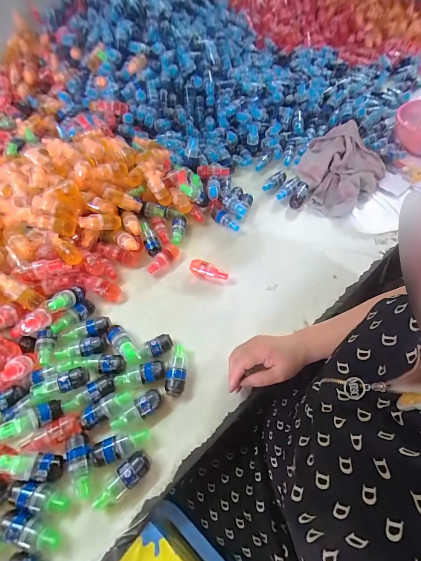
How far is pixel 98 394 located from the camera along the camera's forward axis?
0.412 metres

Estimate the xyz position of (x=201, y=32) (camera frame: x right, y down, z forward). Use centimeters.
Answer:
(-3.1, -82.0, 92.8)

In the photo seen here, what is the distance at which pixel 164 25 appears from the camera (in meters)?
0.865

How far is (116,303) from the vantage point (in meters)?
0.526

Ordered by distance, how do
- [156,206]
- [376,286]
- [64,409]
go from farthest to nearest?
[156,206], [376,286], [64,409]

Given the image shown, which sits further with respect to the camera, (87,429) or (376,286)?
(376,286)

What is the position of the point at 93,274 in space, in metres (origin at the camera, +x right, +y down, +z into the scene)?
(-0.218, -0.010, 0.523)

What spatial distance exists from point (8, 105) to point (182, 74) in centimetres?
53.3

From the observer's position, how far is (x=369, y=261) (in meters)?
0.569

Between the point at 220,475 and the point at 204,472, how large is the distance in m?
0.027

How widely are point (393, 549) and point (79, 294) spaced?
0.494 metres

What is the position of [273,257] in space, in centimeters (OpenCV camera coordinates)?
(13.0, -4.8, 57.8)

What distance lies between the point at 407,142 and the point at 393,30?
0.835 m

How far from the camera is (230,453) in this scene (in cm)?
45.1

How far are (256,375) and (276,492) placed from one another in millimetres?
158

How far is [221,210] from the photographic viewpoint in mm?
627

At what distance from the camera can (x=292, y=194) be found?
26.46 inches

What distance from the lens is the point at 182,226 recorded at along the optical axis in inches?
23.88

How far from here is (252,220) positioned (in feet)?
2.108

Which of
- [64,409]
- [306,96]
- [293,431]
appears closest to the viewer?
[293,431]

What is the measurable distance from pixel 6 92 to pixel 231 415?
1.107 m

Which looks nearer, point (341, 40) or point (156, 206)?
point (156, 206)

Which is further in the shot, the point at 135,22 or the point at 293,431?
the point at 135,22
